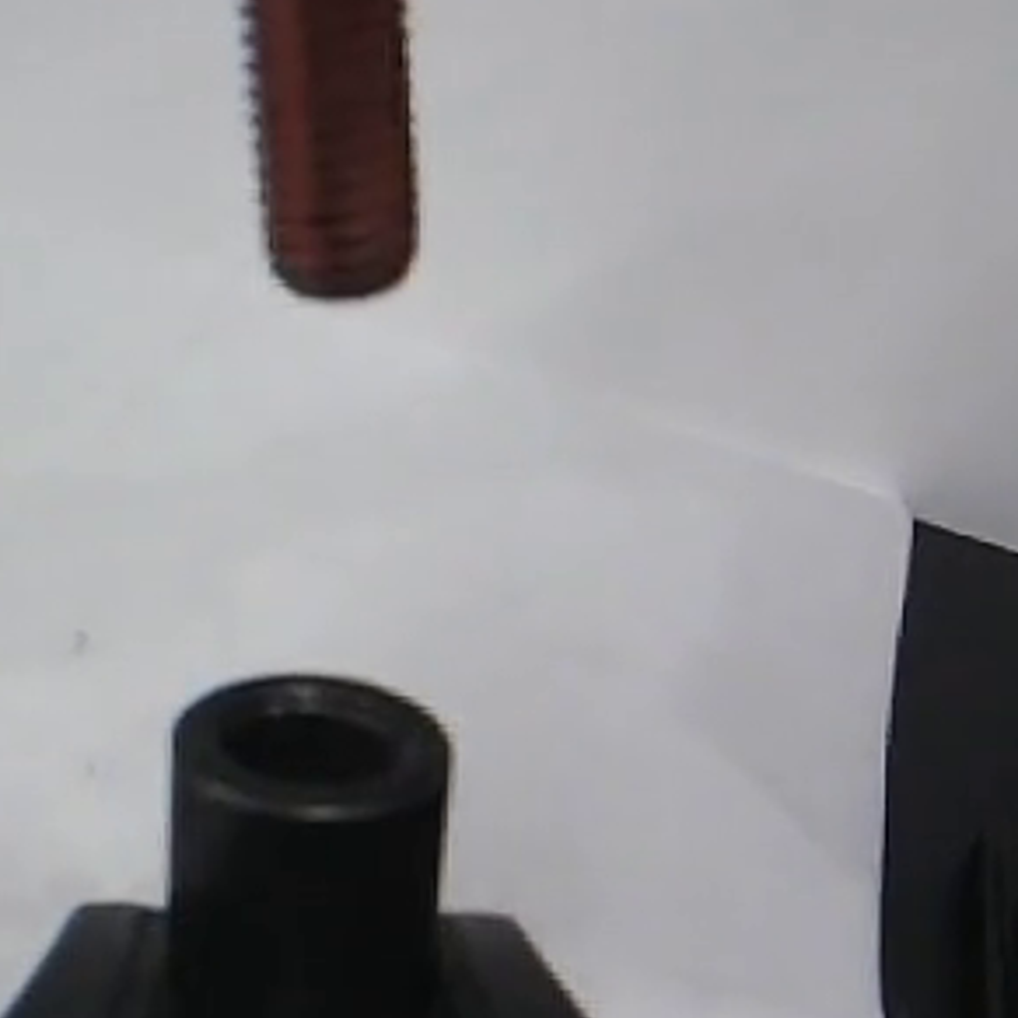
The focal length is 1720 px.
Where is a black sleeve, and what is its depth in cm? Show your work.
Position in the image: (309, 949)
Edges: (167, 955), (440, 967)
Size in pixels = √((440 - 167)² + (967 - 955)²) = 273 px
True size ≈ 1.8 cm
Distance from the camera = focal length × true size / size in pixels = 1720 × 1.8 / 273 = 11.3 cm
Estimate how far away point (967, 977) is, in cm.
47.3
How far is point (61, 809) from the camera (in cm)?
46.3
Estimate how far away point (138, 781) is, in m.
0.48
